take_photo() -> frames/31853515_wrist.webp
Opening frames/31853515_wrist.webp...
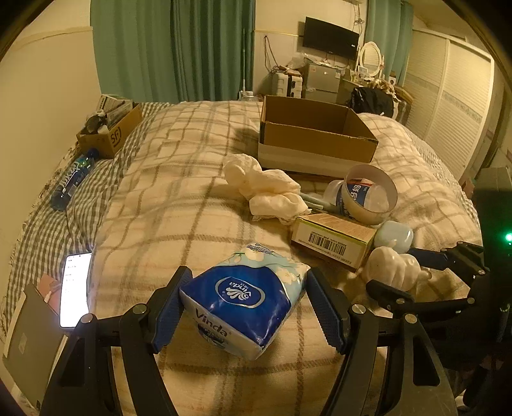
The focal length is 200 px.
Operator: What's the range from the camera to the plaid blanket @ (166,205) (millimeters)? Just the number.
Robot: 201
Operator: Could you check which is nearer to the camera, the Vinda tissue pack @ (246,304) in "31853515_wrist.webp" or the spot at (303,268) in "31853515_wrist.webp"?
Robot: Vinda tissue pack @ (246,304) in "31853515_wrist.webp"
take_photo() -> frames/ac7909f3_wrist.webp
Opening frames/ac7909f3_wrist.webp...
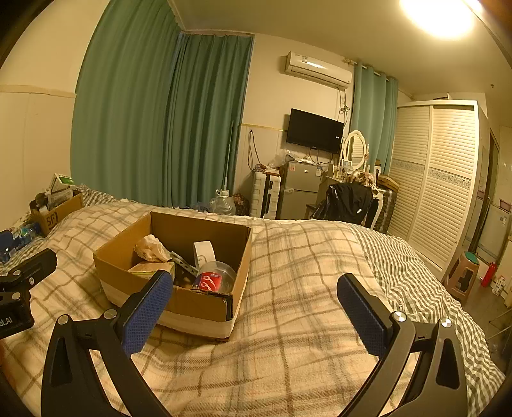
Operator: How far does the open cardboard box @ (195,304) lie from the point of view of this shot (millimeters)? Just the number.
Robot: 203
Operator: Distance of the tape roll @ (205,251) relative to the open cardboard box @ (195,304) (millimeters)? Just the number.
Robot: 123
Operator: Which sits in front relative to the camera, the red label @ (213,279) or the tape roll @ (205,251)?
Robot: red label
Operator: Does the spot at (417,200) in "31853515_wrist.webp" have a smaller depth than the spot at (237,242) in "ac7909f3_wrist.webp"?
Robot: Yep.
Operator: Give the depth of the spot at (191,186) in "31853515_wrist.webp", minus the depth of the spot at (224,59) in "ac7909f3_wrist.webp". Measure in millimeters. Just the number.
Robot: -1653
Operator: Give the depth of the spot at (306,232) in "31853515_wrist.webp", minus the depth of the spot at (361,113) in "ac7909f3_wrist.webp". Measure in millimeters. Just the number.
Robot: -1974
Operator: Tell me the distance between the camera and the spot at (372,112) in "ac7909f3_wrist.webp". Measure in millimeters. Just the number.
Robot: 2112
